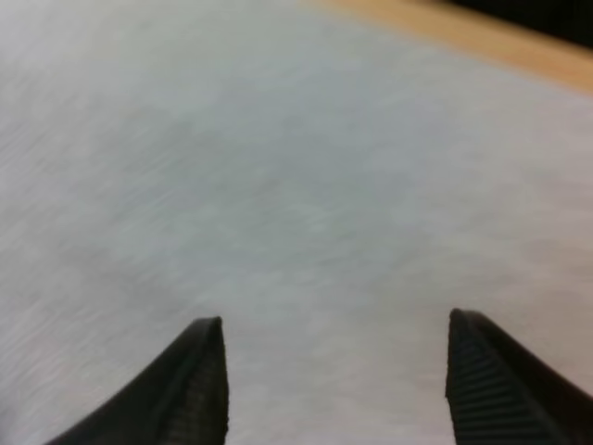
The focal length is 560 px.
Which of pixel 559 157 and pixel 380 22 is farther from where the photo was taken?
pixel 380 22

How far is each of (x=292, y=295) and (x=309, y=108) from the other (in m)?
0.147

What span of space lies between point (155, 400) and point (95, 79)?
43.3 cm

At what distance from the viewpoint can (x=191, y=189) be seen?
0.415 m

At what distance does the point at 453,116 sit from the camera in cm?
41.3

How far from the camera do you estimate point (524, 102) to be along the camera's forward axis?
1.346 ft

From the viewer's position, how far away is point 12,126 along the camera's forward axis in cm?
45.5

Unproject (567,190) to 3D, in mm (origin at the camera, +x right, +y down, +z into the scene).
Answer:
(177, -27, 381)

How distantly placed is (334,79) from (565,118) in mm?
169

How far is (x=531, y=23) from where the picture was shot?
1.451ft

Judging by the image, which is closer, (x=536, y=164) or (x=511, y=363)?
(x=511, y=363)

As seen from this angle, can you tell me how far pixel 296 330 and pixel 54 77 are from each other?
296mm

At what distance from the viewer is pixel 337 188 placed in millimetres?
402

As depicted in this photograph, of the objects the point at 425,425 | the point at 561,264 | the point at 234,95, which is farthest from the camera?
the point at 234,95

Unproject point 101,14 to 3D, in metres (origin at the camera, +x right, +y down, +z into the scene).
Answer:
(-0.174, -0.187, 0.490)

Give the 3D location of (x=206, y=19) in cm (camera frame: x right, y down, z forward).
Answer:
(-8.1, -17.6, 47.4)

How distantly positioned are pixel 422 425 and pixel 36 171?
1.095 feet

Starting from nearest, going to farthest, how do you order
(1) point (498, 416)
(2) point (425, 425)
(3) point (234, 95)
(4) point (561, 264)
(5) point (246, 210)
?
(1) point (498, 416) → (2) point (425, 425) → (4) point (561, 264) → (5) point (246, 210) → (3) point (234, 95)

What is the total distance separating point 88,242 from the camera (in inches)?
16.06

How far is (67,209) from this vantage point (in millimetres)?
421

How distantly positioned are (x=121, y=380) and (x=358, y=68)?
0.283 metres

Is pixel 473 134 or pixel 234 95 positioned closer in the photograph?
pixel 473 134

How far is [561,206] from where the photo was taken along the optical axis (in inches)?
14.87
